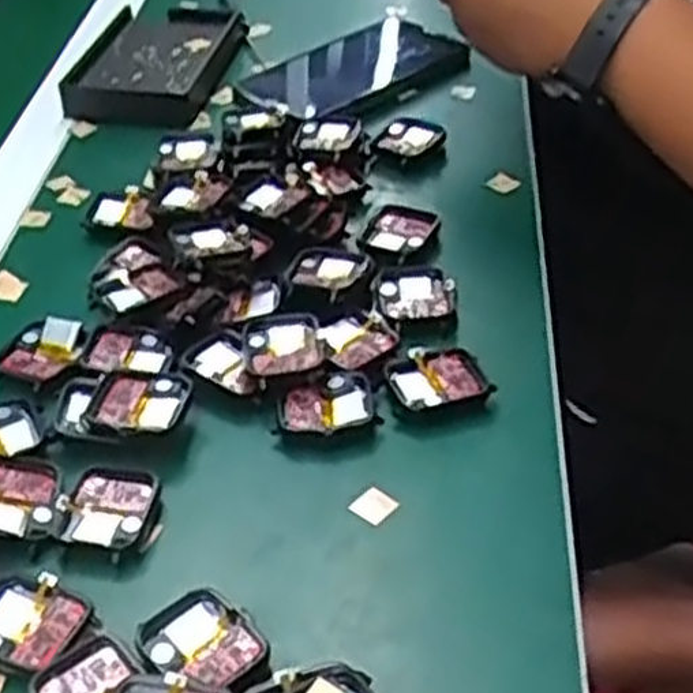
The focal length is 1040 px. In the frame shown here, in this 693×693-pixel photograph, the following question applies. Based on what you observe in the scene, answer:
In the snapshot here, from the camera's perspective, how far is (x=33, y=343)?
506 mm

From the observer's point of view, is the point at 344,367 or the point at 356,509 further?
the point at 344,367

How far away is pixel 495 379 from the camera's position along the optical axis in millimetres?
479

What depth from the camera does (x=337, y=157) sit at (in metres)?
0.62

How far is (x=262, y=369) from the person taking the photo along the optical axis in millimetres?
475

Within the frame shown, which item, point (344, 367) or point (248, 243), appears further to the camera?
point (248, 243)

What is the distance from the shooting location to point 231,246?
53.7 cm

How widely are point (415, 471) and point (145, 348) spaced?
5.80 inches

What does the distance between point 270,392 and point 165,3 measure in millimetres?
451

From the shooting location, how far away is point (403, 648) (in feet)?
1.23

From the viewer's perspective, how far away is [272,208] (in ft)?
1.85

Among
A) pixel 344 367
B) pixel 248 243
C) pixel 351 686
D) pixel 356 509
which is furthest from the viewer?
pixel 248 243

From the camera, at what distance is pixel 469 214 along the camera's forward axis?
23.40 inches

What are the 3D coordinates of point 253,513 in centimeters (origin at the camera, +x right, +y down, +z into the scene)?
(-3.9, 6.9, 42.6)

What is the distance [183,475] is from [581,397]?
36.6 cm

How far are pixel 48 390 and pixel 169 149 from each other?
209 mm

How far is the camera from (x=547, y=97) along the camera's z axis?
1.976 feet

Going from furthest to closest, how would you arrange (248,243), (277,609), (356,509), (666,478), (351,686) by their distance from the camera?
(666,478)
(248,243)
(356,509)
(277,609)
(351,686)

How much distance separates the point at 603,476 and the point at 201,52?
1.391 feet

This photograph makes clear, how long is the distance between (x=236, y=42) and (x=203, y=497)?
43.4 cm

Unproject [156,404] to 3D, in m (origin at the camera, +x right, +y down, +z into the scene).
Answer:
(-0.084, 0.026, 0.457)

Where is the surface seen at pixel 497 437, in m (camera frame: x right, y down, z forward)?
(0.067, 0.040, 0.463)

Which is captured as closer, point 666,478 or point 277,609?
point 277,609
